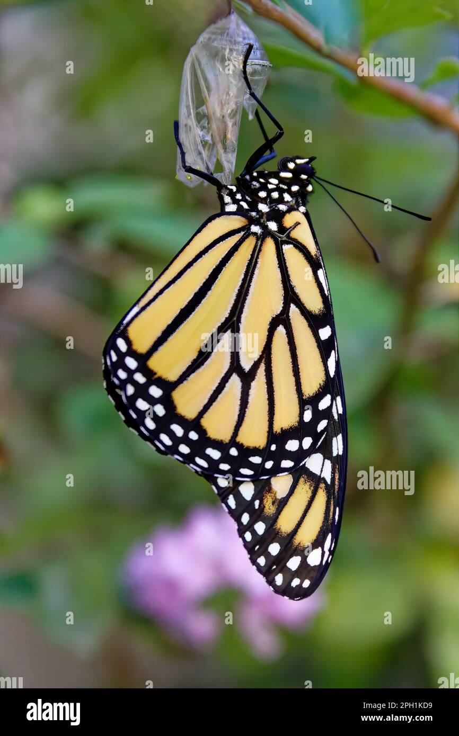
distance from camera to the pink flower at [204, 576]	212 mm.
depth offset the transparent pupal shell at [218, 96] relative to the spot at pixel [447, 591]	-85 mm.
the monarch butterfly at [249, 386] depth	151 mm.
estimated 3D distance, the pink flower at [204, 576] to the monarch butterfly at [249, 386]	73 mm.
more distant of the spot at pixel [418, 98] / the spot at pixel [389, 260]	The spot at pixel [389, 260].
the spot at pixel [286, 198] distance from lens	145 mm.
